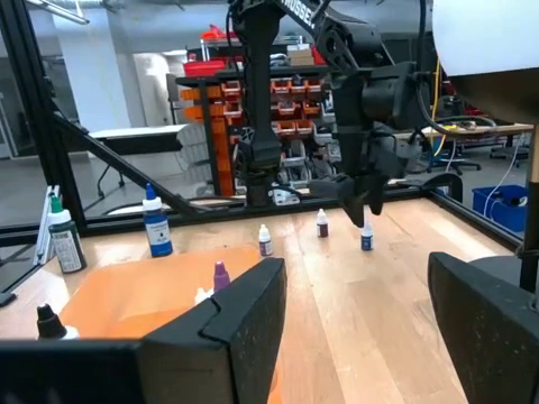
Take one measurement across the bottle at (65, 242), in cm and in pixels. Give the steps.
Actual size ~ 12.2 cm
Endpoints: (52, 195), (74, 270)
Size in pixels = sqrt((74 - 52)**2 + (270 - 195)**2) = 78 px
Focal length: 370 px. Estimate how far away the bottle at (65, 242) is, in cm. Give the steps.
Distance = focal length * actual size / size in pixels = 370 * 12.2 / 78 = 57.9 cm
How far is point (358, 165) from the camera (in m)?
0.498
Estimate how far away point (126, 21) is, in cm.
433.3
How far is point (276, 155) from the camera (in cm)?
72.7
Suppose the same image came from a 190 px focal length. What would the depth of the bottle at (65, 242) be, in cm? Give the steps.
Distance = focal length * actual size / size in pixels = 190 * 12.2 / 78 = 29.7 cm
